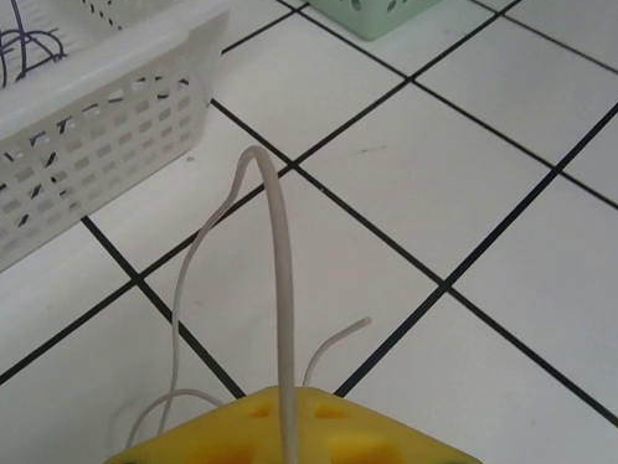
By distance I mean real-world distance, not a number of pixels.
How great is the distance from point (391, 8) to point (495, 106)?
0.295 feet

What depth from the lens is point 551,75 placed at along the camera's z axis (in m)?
0.311

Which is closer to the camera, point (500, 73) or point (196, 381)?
point (196, 381)

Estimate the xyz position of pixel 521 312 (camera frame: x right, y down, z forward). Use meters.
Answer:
(0.094, 0.035, 0.221)

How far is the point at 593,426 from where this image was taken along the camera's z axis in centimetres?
19.5

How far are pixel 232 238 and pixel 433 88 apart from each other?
0.517 ft

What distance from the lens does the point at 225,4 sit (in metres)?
0.168

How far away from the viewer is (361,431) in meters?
0.073

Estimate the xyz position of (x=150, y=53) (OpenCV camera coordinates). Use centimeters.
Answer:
(-5.1, -5.7, 15.5)

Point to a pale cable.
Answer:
(282, 304)

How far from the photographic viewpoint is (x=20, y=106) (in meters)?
0.135

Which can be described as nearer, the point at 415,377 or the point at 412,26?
the point at 415,377

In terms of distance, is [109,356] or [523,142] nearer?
[109,356]

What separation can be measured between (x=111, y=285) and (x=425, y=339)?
142 mm

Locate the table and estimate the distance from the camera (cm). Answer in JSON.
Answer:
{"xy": [536, 180], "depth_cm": 26.4}

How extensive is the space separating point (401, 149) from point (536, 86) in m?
0.104

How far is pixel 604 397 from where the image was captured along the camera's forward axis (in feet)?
0.662

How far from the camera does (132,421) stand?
189 mm

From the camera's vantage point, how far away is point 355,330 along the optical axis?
213 millimetres
